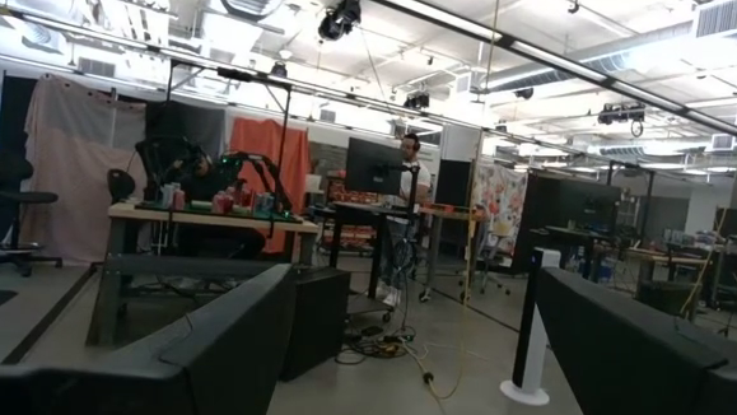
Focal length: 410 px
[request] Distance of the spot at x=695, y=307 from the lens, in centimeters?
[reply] Around 397.1 cm
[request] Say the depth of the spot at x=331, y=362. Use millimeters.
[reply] Around 2455 mm
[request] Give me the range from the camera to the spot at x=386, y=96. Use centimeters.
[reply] Around 564.6 cm
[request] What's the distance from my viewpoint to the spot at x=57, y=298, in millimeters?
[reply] Around 2971 mm
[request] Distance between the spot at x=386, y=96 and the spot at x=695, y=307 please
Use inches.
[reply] Around 168.4 in
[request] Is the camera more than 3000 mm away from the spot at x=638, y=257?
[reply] Yes
